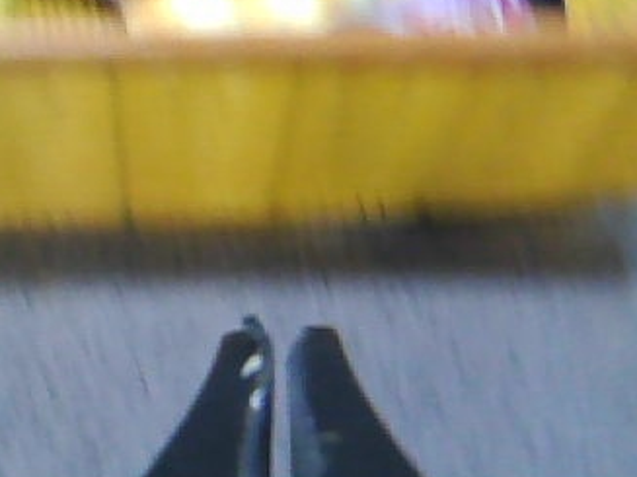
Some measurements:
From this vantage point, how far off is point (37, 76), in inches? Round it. 8 inches.
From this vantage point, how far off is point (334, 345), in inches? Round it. 4 inches.
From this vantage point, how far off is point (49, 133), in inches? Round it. 9 inches.
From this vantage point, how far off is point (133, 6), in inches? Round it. 13 inches.
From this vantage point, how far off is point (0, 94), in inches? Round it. 9 inches.
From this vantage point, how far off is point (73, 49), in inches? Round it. 8 inches.
